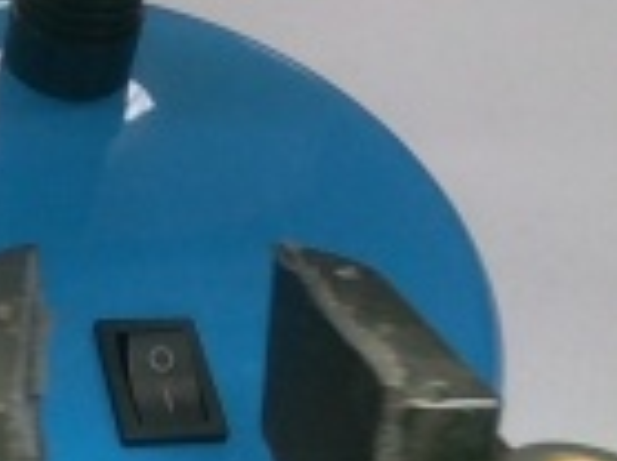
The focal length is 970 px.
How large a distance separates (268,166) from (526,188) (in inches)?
3.33

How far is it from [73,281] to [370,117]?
7.6 centimetres

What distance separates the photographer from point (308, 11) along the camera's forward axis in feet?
0.873

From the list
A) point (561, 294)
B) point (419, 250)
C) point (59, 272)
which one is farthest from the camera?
point (561, 294)

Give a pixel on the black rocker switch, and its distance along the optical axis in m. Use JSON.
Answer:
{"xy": [162, 383], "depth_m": 0.133}

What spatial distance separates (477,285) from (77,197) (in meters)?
0.069

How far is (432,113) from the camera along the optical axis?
251mm

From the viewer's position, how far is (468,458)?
0.077 m

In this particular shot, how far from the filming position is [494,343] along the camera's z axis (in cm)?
16.6

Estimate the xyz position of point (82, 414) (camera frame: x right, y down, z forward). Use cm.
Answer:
(-3.0, 2.5, 12.8)

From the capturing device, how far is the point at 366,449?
7.9 centimetres

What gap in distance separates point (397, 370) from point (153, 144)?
0.332 ft

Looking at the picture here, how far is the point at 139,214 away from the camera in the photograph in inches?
6.20

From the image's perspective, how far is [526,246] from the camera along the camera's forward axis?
0.743ft

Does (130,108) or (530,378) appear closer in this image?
(130,108)

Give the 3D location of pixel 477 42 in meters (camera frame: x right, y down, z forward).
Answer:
(0.042, -0.049, 0.280)

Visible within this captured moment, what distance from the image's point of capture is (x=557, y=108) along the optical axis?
269 mm

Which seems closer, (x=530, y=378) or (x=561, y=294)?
(x=530, y=378)
